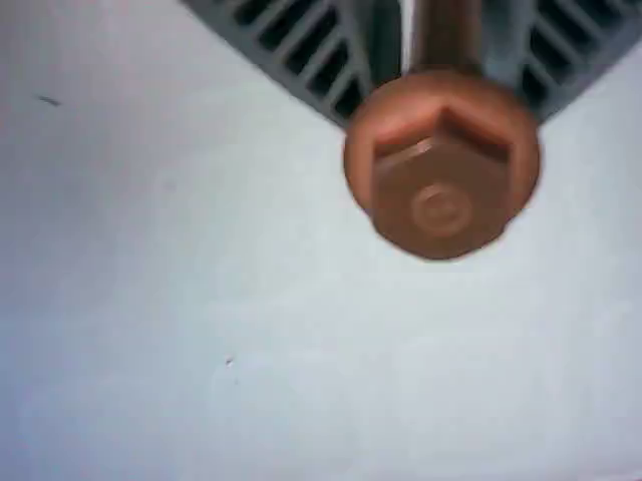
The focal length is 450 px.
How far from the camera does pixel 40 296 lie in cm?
30.2

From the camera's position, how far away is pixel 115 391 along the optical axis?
290mm

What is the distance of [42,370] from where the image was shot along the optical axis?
0.953 feet

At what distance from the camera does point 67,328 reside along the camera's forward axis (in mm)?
298

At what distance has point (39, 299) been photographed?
0.990 ft

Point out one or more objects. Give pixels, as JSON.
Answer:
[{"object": "copper bolt", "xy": [441, 165]}]

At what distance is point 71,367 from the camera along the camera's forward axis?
292 millimetres
